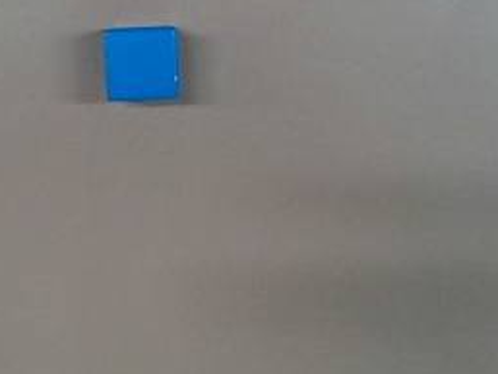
The blue cube near column 144, row 64 measures 52 mm across.
The picture puts the blue cube near column 144, row 64 at a depth of 513 mm.
